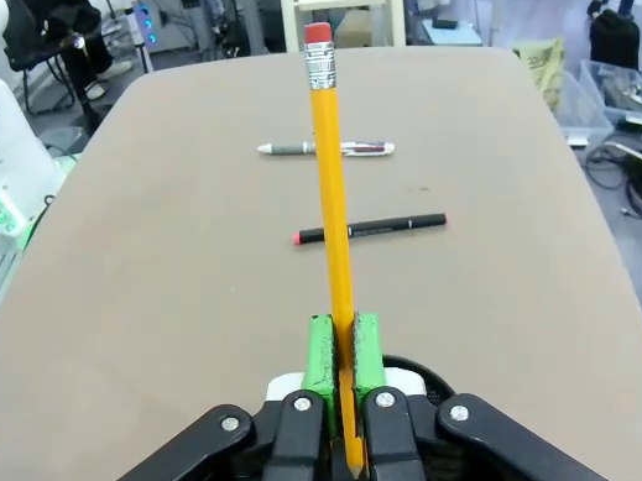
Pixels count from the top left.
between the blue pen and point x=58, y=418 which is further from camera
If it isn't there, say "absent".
absent
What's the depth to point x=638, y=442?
227 mm
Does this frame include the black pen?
yes
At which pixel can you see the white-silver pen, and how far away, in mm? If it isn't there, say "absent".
x=368, y=150, 445 mm
